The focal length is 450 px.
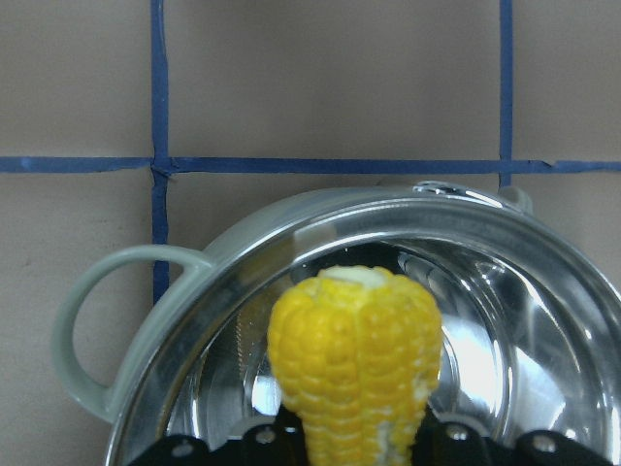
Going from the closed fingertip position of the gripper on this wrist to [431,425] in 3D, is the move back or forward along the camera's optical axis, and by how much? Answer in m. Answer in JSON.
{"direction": "back", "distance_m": 0.043}

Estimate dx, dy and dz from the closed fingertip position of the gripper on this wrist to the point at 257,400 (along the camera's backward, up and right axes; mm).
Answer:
(-95, -37, -44)

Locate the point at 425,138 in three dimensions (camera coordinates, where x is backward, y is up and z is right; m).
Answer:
(-0.314, 0.067, 0.078)

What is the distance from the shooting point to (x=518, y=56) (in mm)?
323

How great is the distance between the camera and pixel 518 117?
0.326 metres

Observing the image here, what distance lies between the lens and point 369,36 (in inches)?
11.95

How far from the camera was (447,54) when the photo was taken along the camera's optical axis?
12.35 inches

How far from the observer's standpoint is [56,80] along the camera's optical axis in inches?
10.69

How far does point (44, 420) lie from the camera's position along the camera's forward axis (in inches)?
11.08

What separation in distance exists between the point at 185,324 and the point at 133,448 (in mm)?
49

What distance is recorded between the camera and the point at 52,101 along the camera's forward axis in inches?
10.69

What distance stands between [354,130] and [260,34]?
0.087 metres

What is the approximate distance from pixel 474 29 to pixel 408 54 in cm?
5.3

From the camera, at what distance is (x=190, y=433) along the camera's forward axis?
227 millimetres

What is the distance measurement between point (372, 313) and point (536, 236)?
116 mm

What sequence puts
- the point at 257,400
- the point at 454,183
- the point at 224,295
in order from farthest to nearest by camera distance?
the point at 454,183 → the point at 257,400 → the point at 224,295

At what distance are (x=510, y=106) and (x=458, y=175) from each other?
2.52 inches

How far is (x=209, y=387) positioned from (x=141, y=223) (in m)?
0.112

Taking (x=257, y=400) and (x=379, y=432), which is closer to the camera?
(x=379, y=432)

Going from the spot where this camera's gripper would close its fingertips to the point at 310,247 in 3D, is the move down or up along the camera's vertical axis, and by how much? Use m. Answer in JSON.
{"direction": "up", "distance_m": 0.053}

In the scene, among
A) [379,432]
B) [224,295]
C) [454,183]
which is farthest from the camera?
[454,183]

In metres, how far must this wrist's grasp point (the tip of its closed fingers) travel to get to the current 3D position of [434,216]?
0.078

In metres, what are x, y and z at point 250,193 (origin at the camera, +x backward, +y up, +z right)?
(-0.295, 0.027, -0.041)

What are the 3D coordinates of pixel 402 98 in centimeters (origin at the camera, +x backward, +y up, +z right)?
(-31.0, 9.4, 6.1)

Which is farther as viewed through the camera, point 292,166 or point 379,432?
point 292,166

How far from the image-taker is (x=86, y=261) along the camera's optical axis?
0.918 feet
